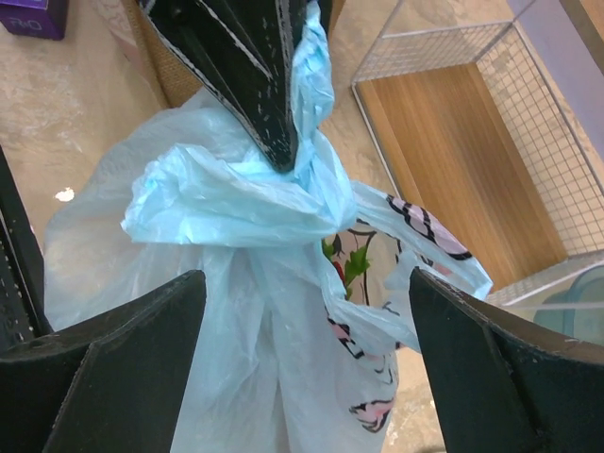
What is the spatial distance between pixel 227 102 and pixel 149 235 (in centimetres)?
6.1

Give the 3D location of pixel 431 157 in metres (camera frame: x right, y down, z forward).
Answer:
(0.148, -0.091, 0.448)

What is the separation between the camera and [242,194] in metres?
0.133

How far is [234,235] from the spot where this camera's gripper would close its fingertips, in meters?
0.033

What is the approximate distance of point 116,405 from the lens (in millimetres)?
81

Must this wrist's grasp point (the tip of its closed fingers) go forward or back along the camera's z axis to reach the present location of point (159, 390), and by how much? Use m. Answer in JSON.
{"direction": "back", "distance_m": 0.046}

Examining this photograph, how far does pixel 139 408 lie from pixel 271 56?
11.9 centimetres

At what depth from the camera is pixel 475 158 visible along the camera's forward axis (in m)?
0.465

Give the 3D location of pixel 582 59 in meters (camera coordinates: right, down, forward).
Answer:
(0.392, -0.247, 0.526)

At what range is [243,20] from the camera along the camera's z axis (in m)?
0.133

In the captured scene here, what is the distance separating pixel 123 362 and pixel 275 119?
0.101 m

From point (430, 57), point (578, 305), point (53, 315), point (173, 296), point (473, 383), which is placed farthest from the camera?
point (430, 57)

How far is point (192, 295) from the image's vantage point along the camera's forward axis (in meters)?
0.131

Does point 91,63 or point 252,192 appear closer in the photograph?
point 252,192

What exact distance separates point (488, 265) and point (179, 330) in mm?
399

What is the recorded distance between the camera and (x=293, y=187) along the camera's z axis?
0.138 metres

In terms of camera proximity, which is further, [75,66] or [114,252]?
[75,66]

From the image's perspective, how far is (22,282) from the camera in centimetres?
31.9

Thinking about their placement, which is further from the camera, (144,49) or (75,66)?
(75,66)

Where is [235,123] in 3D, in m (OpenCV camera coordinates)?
(-0.033, -0.048, 0.163)

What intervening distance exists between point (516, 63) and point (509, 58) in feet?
0.045

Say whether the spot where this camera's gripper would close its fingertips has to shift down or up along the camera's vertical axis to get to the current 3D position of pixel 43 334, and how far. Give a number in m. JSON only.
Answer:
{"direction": "down", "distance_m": 0.069}

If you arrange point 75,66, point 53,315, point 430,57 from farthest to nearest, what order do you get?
point 430,57 → point 75,66 → point 53,315

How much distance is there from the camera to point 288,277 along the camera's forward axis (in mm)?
187

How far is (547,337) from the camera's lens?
79mm

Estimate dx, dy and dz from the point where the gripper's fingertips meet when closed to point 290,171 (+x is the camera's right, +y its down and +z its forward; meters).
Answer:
(-0.007, -0.043, 0.006)

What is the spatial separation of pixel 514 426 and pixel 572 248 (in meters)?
0.484
